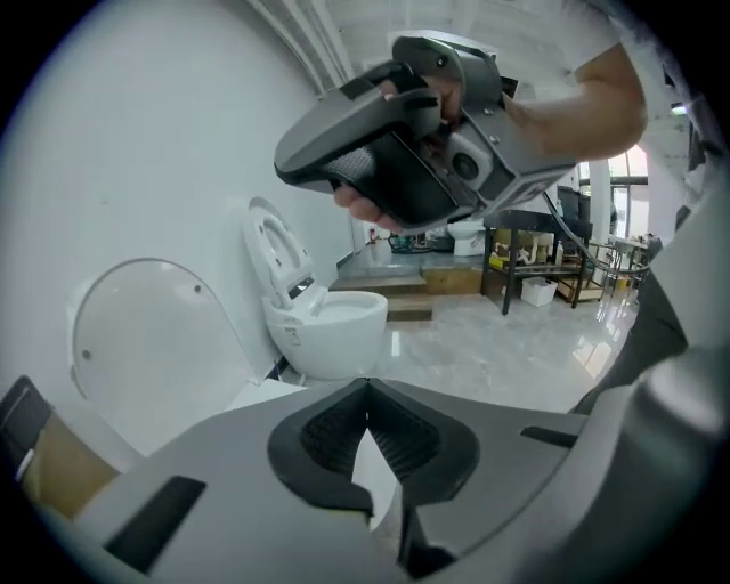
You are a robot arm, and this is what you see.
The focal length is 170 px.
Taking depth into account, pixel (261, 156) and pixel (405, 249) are 2585 millimeters apart.
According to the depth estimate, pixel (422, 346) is 1109 millimeters from the camera.
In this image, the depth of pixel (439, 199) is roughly 114 millimeters.
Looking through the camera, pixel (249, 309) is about 804 millimeters away.
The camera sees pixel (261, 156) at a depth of 820 millimeters.
